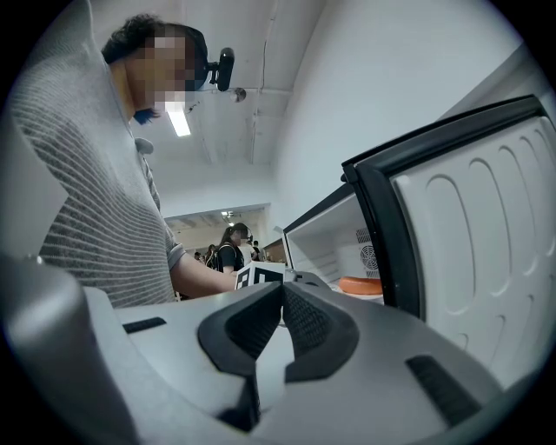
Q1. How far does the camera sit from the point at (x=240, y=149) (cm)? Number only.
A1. 266.9

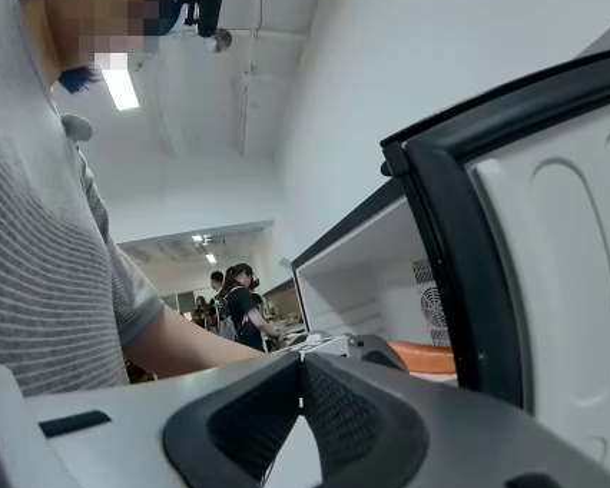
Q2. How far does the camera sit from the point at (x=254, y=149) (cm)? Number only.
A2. 293.7

